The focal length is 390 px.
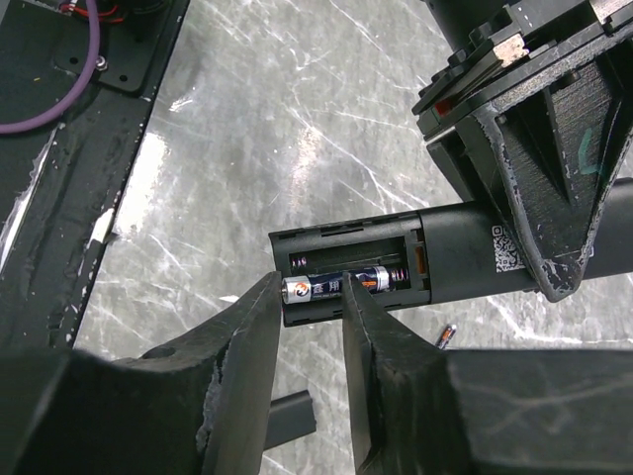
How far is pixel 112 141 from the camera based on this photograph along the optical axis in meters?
0.337

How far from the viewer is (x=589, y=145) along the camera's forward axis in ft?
0.466

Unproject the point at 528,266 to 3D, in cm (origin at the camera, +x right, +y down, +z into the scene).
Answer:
(8.0, 1.2, 15.2)

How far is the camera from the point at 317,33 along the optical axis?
411 mm

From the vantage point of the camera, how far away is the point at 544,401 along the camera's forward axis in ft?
0.102

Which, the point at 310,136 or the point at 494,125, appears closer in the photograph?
the point at 494,125

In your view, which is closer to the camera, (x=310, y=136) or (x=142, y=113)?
(x=142, y=113)

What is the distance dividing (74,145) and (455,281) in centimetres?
32.9

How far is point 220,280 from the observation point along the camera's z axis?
0.353 m

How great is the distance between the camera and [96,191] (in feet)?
1.080

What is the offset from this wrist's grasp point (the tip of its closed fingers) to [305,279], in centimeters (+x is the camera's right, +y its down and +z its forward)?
(-0.2, -0.1, 0.5)

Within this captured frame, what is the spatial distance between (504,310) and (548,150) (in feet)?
1.147

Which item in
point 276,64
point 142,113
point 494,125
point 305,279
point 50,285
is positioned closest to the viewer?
point 494,125

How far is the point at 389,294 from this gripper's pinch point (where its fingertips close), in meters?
0.033

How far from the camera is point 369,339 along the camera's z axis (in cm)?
8.4

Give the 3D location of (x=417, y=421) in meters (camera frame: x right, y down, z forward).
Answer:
(0.010, 0.020, 0.041)

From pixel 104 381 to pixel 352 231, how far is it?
0.123 meters

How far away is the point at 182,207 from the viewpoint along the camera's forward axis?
35.0 cm

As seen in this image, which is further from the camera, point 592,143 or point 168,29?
point 168,29

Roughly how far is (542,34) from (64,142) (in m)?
0.352

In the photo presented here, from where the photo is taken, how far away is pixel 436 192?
433 millimetres

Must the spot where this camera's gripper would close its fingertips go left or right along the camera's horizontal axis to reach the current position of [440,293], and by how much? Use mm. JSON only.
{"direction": "right", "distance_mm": 52}

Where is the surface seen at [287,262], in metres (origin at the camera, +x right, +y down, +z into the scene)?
(-0.014, 0.011, 0.155)

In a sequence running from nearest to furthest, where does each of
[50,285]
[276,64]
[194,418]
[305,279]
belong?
1. [194,418]
2. [305,279]
3. [50,285]
4. [276,64]

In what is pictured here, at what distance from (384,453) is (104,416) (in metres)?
0.042

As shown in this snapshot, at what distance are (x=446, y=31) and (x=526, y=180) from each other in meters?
0.069

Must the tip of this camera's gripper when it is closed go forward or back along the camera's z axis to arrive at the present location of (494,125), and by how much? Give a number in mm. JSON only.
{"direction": "back", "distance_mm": 23}
